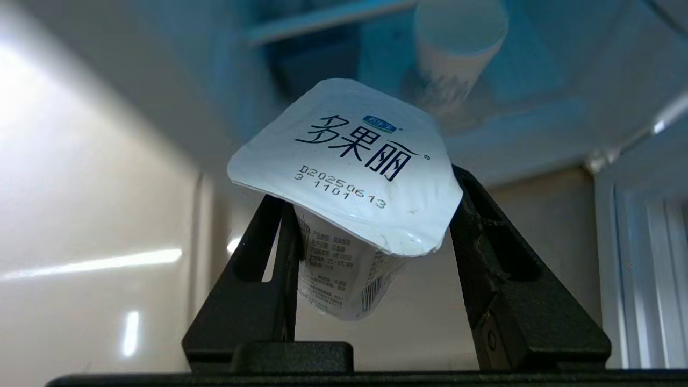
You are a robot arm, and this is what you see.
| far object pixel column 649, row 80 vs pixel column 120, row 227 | pixel column 120, row 227 |
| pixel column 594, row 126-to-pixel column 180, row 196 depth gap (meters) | 0.077 |
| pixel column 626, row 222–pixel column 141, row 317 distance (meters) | 0.497 |
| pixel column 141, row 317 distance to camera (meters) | 0.379 |
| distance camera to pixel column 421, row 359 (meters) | 0.342 |
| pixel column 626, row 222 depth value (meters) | 0.315 |
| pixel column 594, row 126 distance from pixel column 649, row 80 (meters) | 0.071 |
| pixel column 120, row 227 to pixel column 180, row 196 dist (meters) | 0.080 |
